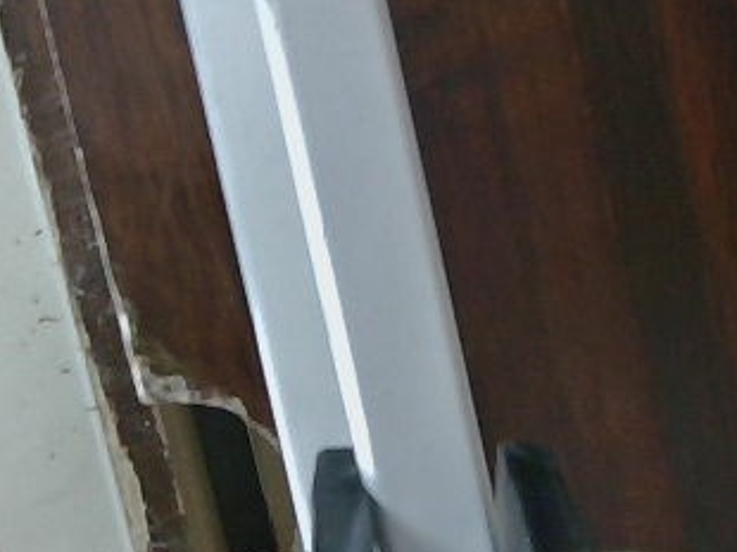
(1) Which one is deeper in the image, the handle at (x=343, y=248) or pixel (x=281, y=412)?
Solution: Pixel (x=281, y=412) is the more distant one.
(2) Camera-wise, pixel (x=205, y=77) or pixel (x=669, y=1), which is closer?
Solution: Pixel (x=205, y=77) is nearer.
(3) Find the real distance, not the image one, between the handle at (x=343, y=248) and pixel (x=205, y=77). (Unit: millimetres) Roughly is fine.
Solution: Around 37 mm, point to point.
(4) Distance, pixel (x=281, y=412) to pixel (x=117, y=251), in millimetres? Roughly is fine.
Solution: Just about 84 mm.
